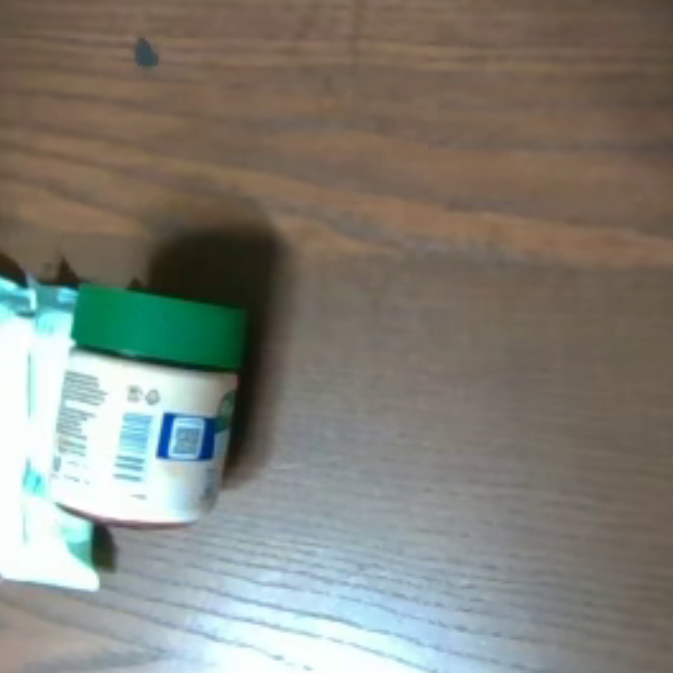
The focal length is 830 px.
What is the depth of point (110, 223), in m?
0.369
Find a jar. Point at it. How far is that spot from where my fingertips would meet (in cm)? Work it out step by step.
Where the fingertips would meet: pixel (337, 634), depth ≈ 9.5 cm
Jar: pixel (151, 376), depth ≈ 29.3 cm
Ahead = object depth - fingertip depth = 29.3 - 9.5 = 19.8 cm
Right of the fingertips ≈ -6.6 cm
Down from the fingertips ≈ -1.9 cm
Distance = √(ahead² + right² + down²) = √(19.8² + (-6.6)² + (-1.9)²) = 21.0 cm
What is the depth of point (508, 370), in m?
0.328
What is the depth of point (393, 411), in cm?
33.7
